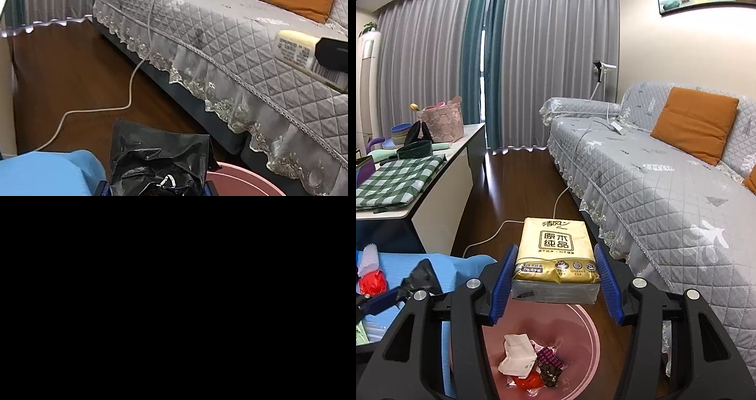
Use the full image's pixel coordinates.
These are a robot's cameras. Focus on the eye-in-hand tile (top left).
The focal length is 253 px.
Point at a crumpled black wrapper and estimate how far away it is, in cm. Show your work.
Location: (157, 174)
Endpoints: (111, 172), (203, 189)
Apparent span = √((203 - 111)² + (189 - 172)²) = 94 px
True span ≈ 4.4 cm
Distance = focal length × true span / apparent span = 253 × 4.4 / 94 = 11.8 cm
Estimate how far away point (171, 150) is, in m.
0.122
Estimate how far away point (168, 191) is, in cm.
11.1
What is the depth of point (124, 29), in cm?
111.5
